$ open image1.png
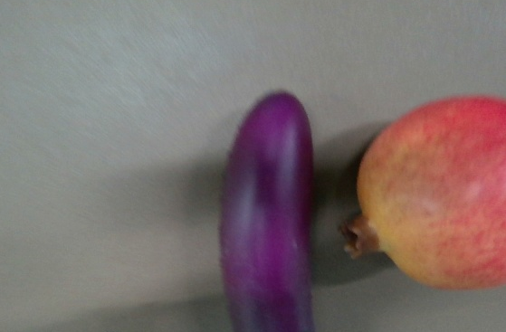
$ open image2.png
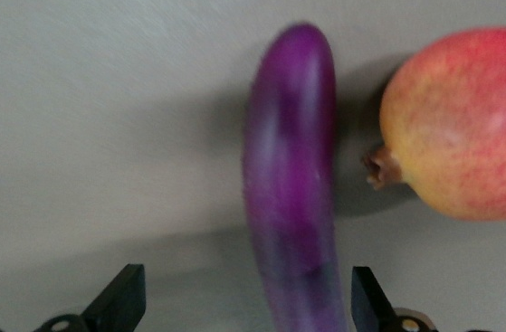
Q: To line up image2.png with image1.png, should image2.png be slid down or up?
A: Down
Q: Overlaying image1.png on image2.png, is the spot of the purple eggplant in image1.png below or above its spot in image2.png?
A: Below
